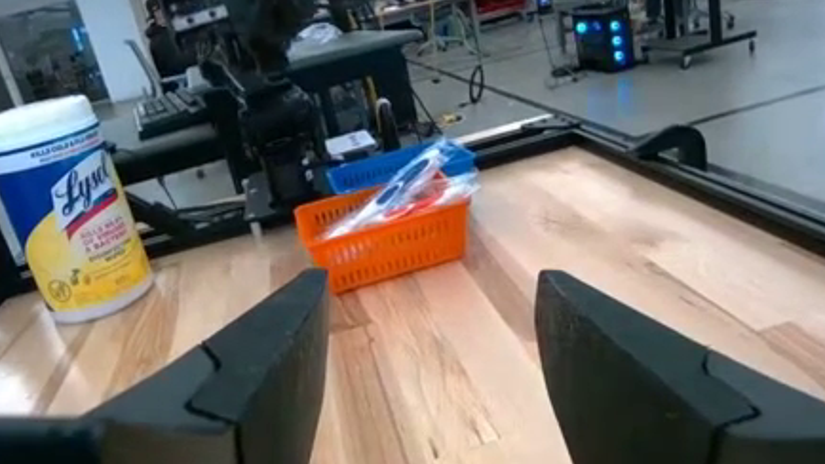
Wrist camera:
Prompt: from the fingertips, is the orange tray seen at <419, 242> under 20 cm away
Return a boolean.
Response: false

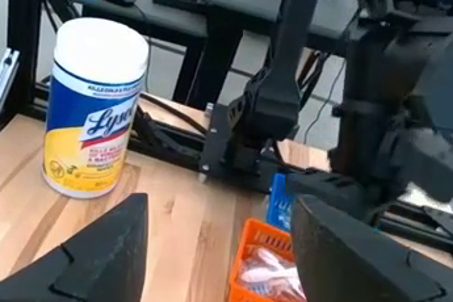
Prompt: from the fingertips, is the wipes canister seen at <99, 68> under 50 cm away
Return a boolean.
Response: true

